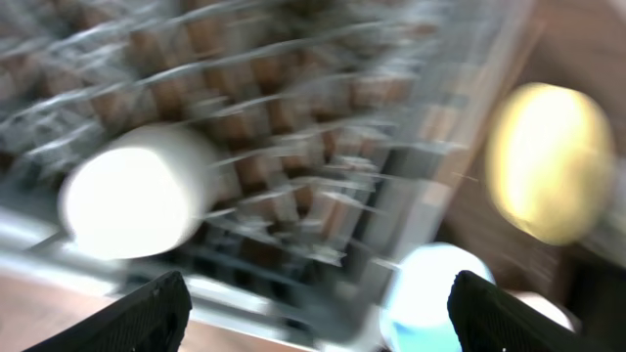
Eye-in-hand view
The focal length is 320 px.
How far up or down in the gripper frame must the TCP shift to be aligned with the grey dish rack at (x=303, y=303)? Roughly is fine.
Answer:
5 inches down
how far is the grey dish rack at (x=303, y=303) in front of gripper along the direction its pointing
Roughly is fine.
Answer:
approximately 4 inches
